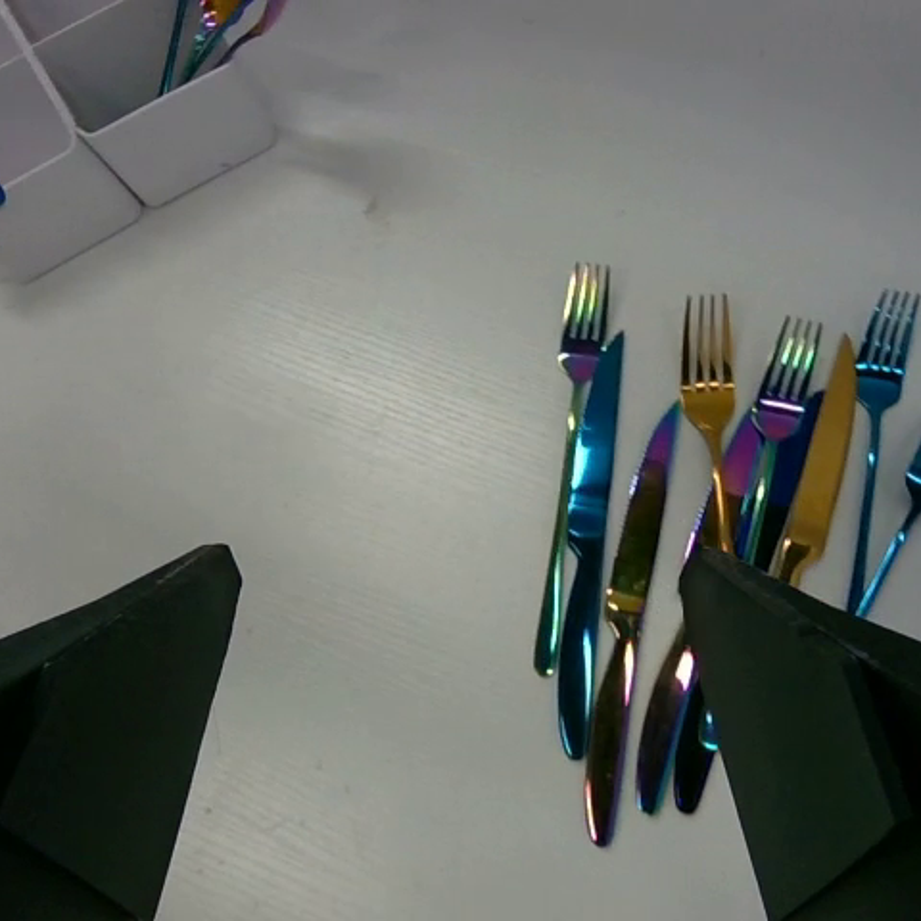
To push the gold knife at x=816, y=497 toward the blue knife at x=599, y=426, which side of the gold knife at x=816, y=497 does my hand go on, right or left, from the camera's view?
1) right
2) left
1

Suppose each object is pasted where the other one was. Is the blue knife at x=599, y=426 now to the left or right of the blue fork at x=889, y=334?
1) left
2) right
2

Scanning this image left to right, as in English, would you reach the gold knife at x=816, y=497 before or after the centre?
1) before
2) after
2

Pulling the blue fork at x=889, y=334 toward the side edge of the photo it's closest to: left or right?
1) left
2) right
2

